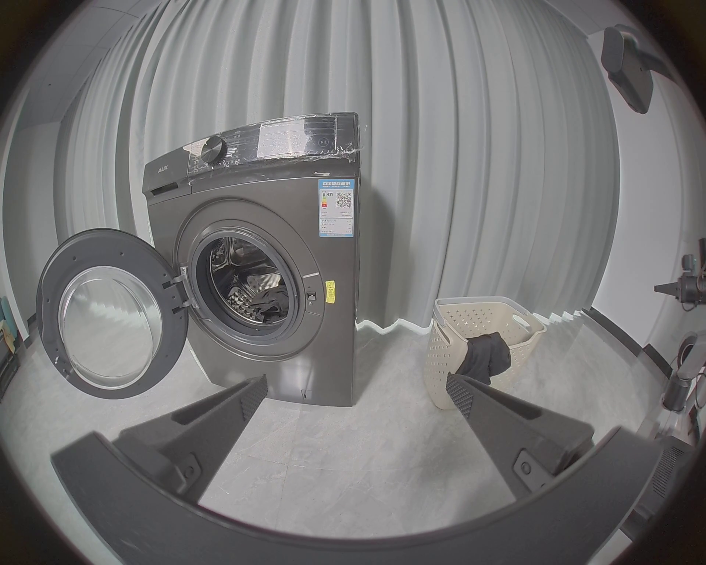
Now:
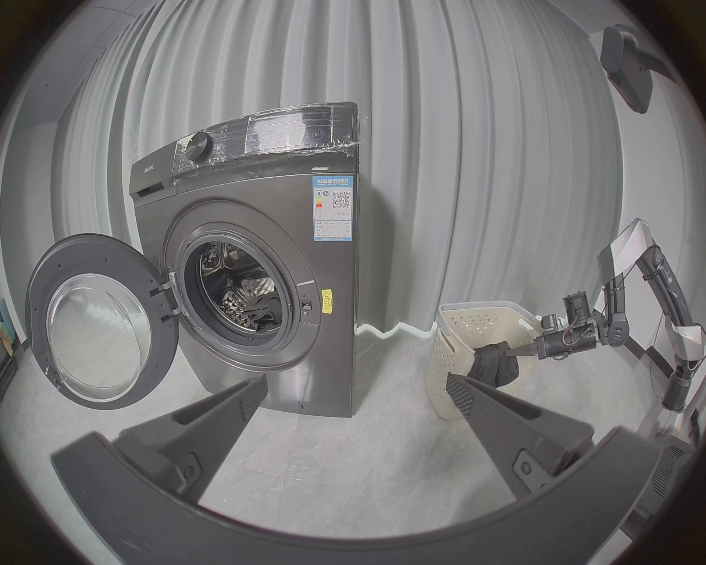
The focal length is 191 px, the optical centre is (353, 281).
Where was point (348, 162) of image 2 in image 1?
[350, 166]
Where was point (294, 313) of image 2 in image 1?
[300, 303]
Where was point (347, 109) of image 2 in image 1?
[349, 119]
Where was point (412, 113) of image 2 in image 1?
[410, 117]
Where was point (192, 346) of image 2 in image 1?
[200, 338]
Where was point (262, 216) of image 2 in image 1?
[272, 214]
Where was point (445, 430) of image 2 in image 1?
[442, 420]
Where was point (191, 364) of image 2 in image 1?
[198, 357]
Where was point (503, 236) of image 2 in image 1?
[499, 234]
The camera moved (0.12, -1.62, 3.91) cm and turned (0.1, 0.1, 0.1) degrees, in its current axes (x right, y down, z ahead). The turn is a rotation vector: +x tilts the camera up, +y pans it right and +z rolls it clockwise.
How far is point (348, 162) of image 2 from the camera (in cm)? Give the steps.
Match in image 1: (350, 166)
Lens distortion: too large to triangulate
Depth: about 27.7 cm
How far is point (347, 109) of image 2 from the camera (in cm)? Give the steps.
Match in image 1: (349, 119)
Lens distortion: too large to triangulate
Depth: about 24.2 cm
